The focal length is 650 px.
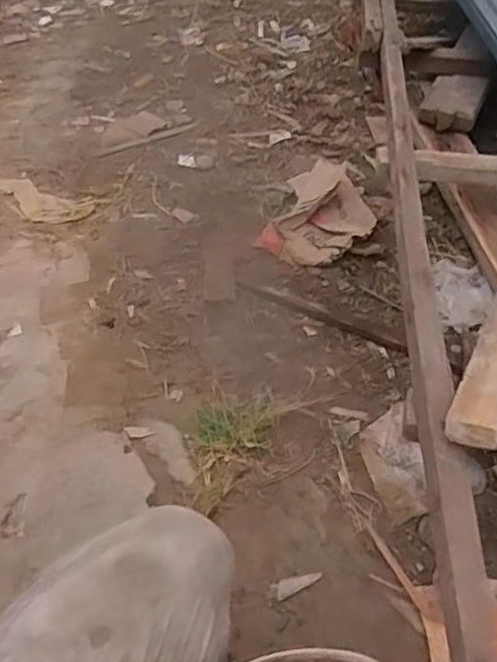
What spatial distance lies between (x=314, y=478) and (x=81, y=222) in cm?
78.6

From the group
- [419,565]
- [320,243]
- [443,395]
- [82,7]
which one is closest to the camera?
[443,395]

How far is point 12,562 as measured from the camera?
93.2 cm

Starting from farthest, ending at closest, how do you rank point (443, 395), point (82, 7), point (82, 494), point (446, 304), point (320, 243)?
point (82, 7) → point (320, 243) → point (446, 304) → point (82, 494) → point (443, 395)

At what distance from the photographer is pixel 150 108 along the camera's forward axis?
1.756 metres

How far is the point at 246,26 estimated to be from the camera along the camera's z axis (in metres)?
2.057

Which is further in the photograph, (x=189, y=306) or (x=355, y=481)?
(x=189, y=306)

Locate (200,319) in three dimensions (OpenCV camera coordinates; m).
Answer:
(-0.090, -0.022, 1.229)

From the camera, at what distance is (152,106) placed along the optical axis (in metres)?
1.759

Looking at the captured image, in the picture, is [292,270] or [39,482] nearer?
[39,482]

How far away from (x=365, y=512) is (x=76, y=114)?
1.300 meters

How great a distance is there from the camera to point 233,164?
155.5 cm

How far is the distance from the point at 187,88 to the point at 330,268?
86.2 cm

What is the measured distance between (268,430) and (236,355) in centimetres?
17.6

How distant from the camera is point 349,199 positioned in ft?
4.542

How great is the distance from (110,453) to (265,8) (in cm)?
174.9

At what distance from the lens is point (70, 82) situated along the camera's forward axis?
6.008 ft

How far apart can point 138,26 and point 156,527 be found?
1975 millimetres

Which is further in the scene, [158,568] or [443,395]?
[443,395]

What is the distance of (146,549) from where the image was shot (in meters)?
0.603

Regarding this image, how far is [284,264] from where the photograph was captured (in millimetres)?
1317

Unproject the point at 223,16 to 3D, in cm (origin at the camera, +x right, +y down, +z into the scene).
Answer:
(-8.6, -107.0, 214.7)

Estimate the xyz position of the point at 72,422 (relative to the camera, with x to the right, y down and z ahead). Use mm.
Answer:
(-289, 149, 1079)
